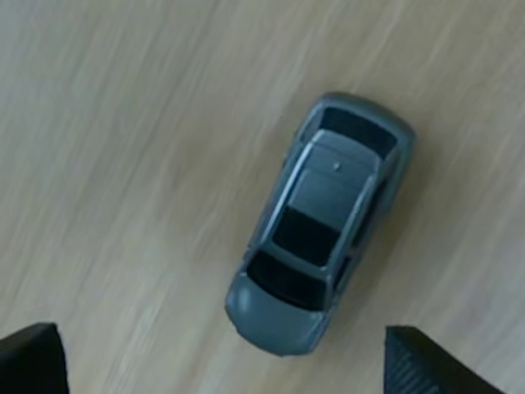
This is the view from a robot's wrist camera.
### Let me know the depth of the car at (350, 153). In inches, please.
5.1 inches.

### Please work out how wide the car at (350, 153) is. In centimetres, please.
2.6 centimetres.

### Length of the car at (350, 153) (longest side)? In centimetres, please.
6.9 centimetres.

